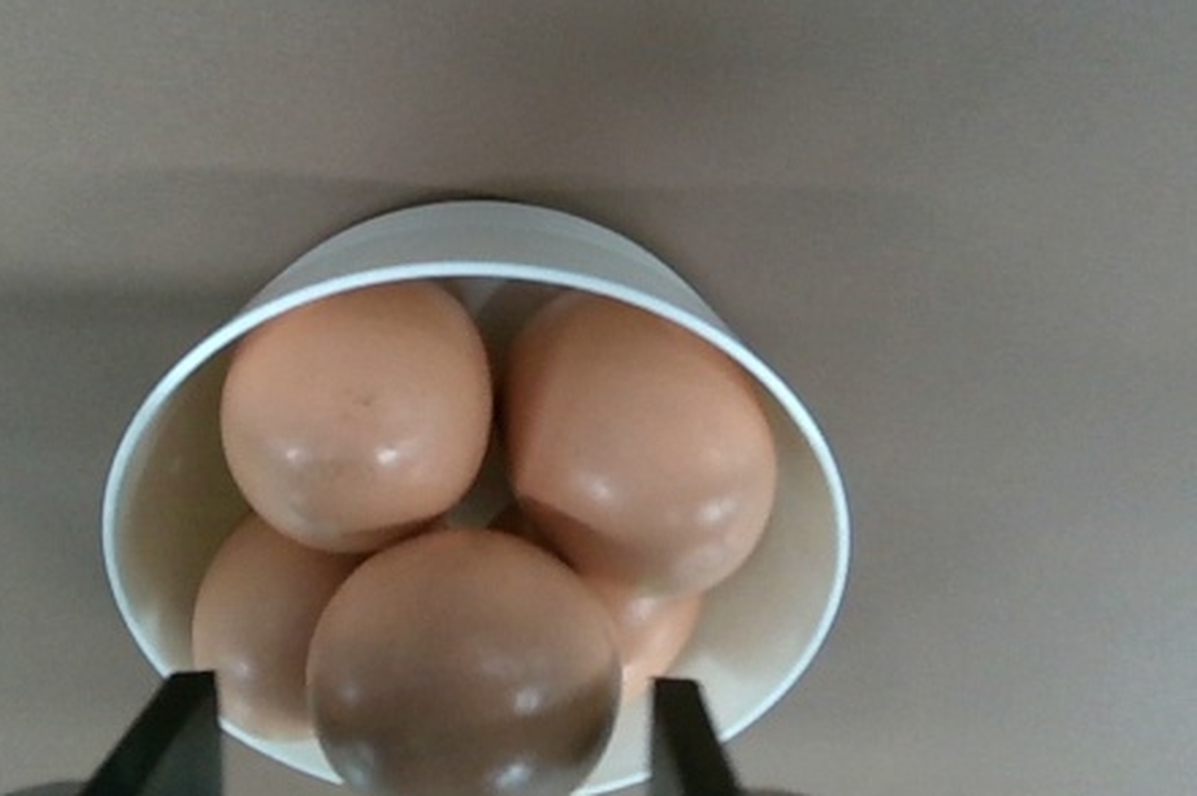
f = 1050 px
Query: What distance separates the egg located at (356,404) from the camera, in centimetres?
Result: 14.8cm
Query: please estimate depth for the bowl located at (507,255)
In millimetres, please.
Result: 147mm
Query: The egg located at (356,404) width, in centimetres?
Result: 4.1cm
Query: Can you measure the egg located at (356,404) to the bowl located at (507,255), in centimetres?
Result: 3.0cm
